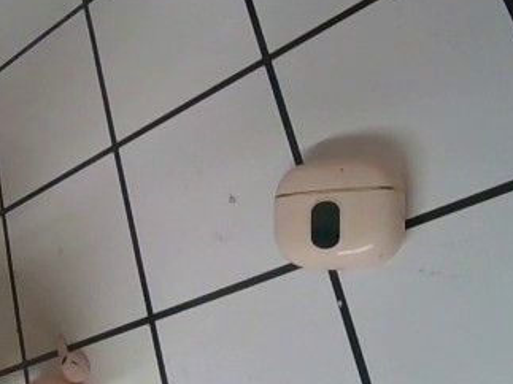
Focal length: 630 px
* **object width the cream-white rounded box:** 2 inches
